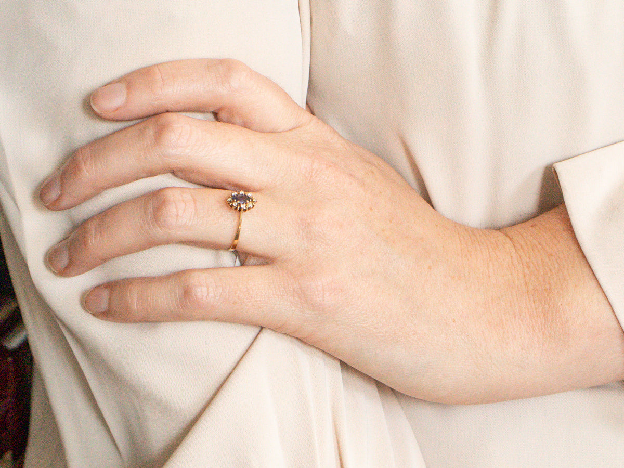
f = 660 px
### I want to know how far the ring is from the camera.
20 centimeters

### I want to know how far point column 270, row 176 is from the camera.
21 centimeters

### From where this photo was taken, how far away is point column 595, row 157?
23 centimeters

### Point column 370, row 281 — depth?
21 centimeters

